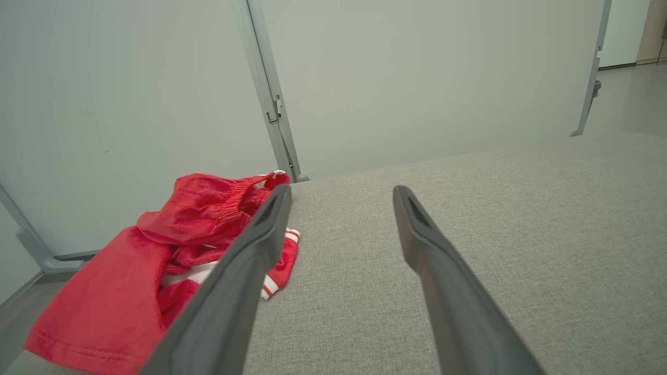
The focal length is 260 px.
- Report the depth value at the spot at (x=152, y=297).
a. 129 millimetres
b. 605 millimetres
c. 216 millimetres
d. 362 millimetres
- c. 216 millimetres
- Which of the two, the spot at (x=269, y=128) or the spot at (x=560, y=341), is further from the camera?
a. the spot at (x=560, y=341)
b. the spot at (x=269, y=128)
- b. the spot at (x=269, y=128)
- What's the range from the camera to the spot at (x=121, y=188)?
a. 477 millimetres
b. 777 millimetres
- b. 777 millimetres
- From the camera, how far is the spot at (x=546, y=82)?
a. 128 millimetres
b. 410 millimetres
c. 733 millimetres
d. 229 millimetres
- c. 733 millimetres
- How much distance lies between the spot at (x=152, y=297) and the spot at (x=269, y=128), point to point?
a. 303 millimetres
b. 575 millimetres
c. 159 millimetres
d. 84 millimetres
- b. 575 millimetres
